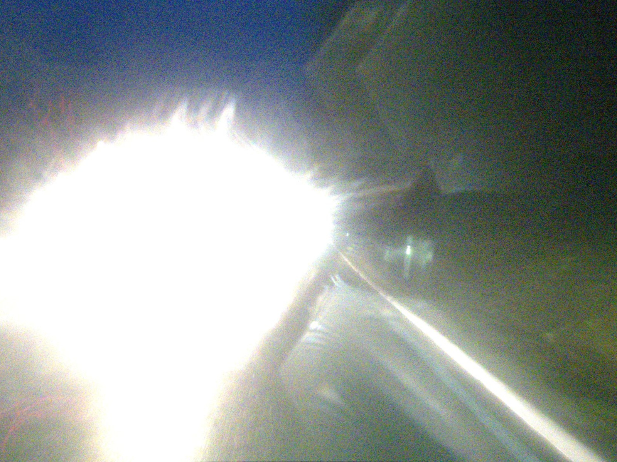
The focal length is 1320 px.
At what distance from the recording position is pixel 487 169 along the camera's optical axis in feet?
146

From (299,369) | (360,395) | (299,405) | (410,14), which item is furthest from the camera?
(410,14)

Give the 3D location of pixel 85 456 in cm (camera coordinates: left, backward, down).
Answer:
(135, -800, 136)

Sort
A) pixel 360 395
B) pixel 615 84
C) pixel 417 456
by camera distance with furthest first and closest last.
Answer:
pixel 615 84 > pixel 360 395 > pixel 417 456

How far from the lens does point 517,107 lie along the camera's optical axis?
3682 centimetres

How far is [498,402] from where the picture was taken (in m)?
10.6

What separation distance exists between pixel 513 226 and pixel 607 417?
19.8 meters

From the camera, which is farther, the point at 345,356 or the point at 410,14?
the point at 410,14

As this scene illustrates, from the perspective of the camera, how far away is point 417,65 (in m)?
50.7

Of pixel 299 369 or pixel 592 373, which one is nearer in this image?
pixel 592 373

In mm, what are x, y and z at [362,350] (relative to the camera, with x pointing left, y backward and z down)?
(-586, -14404, 1294)

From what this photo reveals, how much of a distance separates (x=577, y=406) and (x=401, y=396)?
6.07 ft

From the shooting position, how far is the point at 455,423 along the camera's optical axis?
9.45 metres

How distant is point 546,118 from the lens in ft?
107

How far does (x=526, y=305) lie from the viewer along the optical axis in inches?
680

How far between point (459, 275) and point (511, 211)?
20.6 feet

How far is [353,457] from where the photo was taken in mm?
8015

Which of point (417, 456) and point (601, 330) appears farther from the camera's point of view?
point (601, 330)

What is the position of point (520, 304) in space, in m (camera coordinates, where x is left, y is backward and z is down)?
(-2.85, -17.80, 0.99)

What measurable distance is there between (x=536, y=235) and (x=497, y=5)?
31.8ft

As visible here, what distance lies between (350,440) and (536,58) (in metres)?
26.8

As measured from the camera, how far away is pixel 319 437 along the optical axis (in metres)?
8.79

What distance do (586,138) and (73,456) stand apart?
21.8 m
